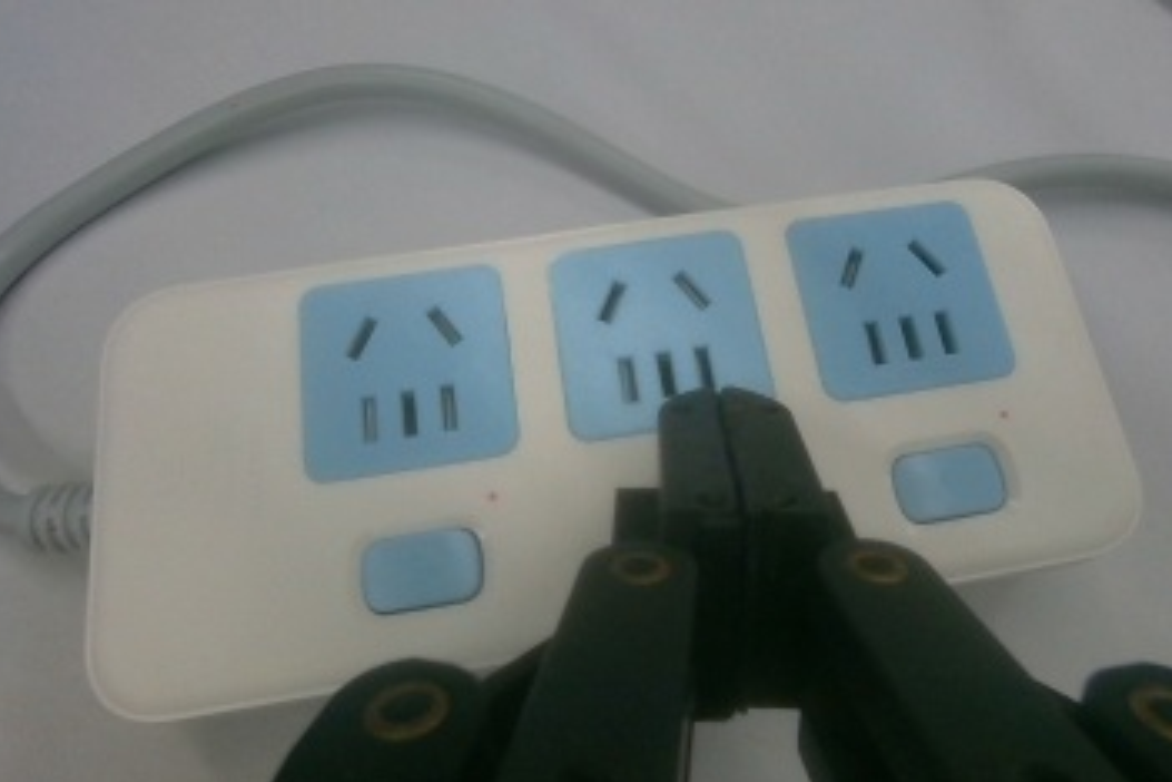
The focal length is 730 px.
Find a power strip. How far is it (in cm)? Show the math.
Pixel: (375, 419)
Endpoints: (99, 516), (1091, 354)
Size in the image = √((1091 - 99)² + (516 - 354)²) = 1005 px
Actual size ≈ 16.2 cm
Distance from the camera = focal length · actual size / size in the image = 730 · 16.2 / 1005 = 11.8 cm
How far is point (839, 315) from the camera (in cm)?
12.2
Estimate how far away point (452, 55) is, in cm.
17.0
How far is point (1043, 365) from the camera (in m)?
0.122
